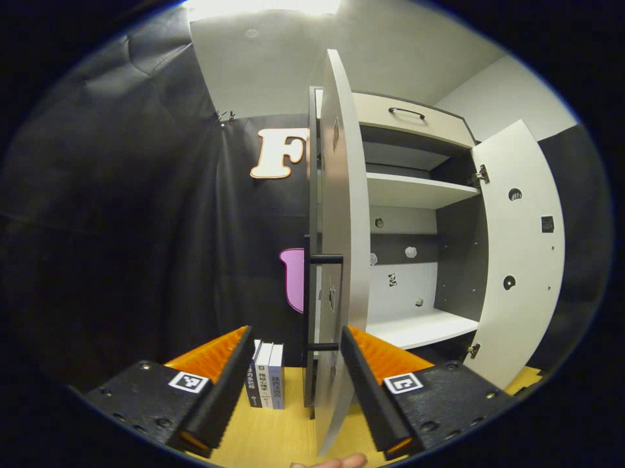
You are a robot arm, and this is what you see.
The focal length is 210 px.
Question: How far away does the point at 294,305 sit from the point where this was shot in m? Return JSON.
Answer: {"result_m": 0.794}

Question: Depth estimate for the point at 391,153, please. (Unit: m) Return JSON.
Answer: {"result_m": 0.609}

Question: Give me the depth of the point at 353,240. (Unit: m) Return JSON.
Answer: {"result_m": 0.154}

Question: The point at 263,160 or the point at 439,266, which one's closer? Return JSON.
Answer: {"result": "point at 439,266"}

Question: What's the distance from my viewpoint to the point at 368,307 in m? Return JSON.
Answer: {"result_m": 0.692}

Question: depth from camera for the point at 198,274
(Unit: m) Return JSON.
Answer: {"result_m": 0.649}

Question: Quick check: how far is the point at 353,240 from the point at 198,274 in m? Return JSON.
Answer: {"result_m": 0.676}

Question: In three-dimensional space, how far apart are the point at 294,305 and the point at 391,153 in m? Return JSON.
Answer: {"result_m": 0.739}

